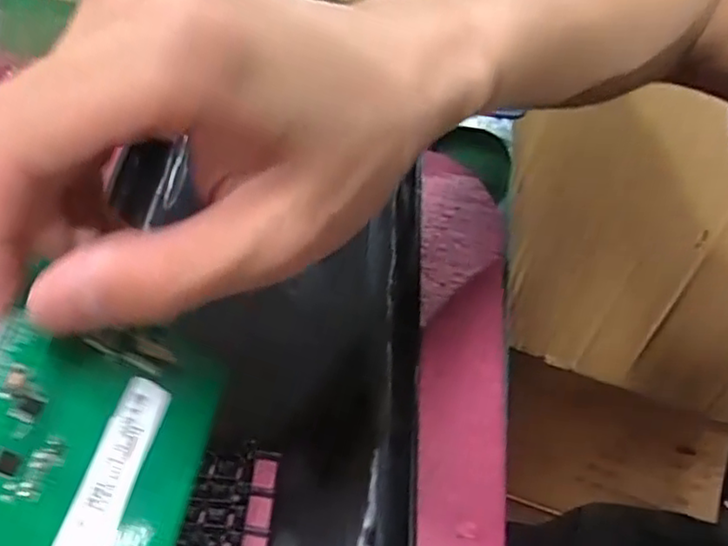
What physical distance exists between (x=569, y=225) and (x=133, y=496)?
0.423 meters

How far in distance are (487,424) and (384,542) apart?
0.243 ft

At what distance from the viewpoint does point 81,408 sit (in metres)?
0.152

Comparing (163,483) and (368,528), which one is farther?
(368,528)

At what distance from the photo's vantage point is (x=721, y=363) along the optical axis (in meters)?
0.537

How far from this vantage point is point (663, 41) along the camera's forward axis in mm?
298

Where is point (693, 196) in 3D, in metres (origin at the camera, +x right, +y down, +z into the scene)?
(0.220, -0.048, 0.489)

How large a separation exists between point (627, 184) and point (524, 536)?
249 mm

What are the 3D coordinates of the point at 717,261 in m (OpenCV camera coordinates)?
(0.245, -0.004, 0.504)

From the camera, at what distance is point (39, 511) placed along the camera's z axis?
137 mm

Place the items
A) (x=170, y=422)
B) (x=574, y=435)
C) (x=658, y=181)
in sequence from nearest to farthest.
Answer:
(x=170, y=422)
(x=658, y=181)
(x=574, y=435)

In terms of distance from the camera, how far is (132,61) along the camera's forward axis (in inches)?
4.96

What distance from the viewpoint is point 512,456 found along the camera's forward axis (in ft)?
2.554

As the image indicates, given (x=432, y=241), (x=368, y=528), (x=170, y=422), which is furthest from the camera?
(x=432, y=241)

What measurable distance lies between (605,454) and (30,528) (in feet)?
2.282

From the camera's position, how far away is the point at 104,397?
0.158 m

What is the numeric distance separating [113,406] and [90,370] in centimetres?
1.1

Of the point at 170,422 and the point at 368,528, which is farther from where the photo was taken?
the point at 368,528

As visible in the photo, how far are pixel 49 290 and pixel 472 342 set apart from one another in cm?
20.9

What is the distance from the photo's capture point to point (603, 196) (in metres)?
0.500

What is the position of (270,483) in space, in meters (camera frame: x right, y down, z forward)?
(-0.037, 0.084, 0.254)

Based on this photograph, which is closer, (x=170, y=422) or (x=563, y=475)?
(x=170, y=422)

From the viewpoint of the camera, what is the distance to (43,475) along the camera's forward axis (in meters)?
0.140
